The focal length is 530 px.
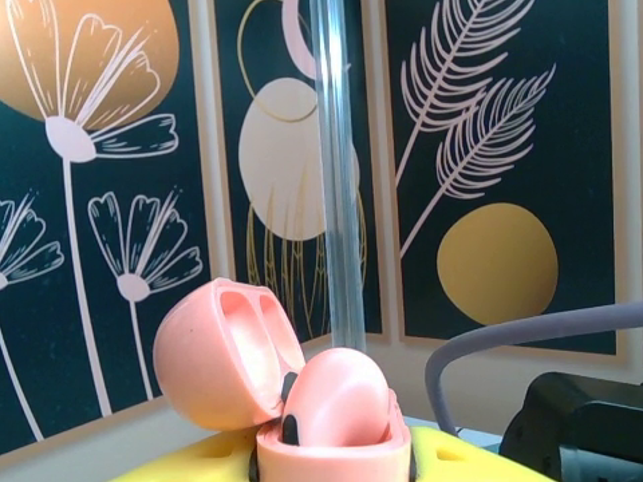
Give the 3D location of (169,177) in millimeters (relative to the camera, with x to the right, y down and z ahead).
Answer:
(-184, -76, 646)

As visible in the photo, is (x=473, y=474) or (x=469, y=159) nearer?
(x=473, y=474)

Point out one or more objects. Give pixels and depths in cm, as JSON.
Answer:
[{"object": "lid", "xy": [220, 358], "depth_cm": 7.4}, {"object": "seated earbud", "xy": [339, 400], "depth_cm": 7.6}]

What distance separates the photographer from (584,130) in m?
0.673

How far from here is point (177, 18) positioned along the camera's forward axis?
663 mm

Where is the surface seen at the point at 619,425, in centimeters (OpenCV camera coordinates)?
(10.1, 6.2, 17.5)

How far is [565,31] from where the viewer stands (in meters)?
0.675

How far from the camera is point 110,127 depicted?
23.13 inches

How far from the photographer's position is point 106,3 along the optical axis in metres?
0.587

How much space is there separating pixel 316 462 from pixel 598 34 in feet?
2.416

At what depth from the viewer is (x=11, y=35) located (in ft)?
1.669

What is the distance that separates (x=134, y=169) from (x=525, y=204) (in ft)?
1.666

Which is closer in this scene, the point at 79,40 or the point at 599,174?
the point at 79,40

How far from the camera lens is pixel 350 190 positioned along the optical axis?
0.886m

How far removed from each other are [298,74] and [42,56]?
401 millimetres

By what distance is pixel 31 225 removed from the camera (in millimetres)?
517

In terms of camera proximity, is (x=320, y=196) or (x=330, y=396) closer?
(x=330, y=396)

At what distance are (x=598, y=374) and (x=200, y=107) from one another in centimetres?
62.4
